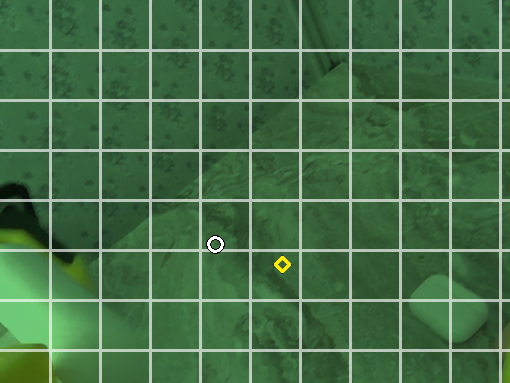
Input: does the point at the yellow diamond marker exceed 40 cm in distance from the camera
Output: Yes.
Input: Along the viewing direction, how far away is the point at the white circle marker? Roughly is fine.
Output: About 60 cm.
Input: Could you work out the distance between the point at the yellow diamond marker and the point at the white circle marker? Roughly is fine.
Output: About 11 cm.
